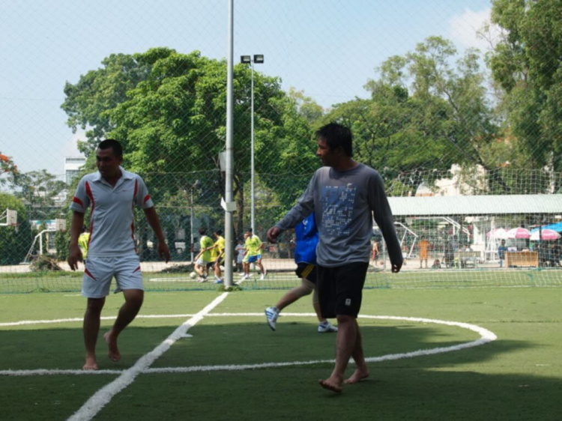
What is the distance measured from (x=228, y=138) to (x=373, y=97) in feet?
131

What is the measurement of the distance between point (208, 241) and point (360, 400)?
20302mm

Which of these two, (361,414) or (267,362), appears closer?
(361,414)

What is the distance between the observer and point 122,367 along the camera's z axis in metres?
6.86

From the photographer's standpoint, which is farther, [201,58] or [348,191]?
[201,58]

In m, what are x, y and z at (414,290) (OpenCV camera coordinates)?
(2.98, 1.78, 19.11)

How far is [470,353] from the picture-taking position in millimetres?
7520

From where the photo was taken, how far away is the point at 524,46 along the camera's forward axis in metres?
35.3

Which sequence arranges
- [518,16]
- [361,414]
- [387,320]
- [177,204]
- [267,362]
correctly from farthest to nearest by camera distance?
1. [518,16]
2. [177,204]
3. [387,320]
4. [267,362]
5. [361,414]

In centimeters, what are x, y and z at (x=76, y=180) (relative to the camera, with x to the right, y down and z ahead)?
(-1152, -167, 4838)

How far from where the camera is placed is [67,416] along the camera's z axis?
190 inches

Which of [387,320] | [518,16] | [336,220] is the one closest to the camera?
[336,220]

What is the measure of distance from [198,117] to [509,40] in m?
15.5

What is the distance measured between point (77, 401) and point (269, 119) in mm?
36162

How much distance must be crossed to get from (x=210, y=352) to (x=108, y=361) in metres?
1.01

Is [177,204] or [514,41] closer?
[177,204]

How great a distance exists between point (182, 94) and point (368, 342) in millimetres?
30192

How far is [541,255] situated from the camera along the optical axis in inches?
1405

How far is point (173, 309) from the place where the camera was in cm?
1363

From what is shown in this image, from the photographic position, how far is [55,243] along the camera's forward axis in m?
32.5

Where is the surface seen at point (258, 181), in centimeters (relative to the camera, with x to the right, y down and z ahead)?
(-71, -93, 2769)

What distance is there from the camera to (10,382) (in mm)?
6160

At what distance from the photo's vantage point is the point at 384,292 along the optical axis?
59.8 ft
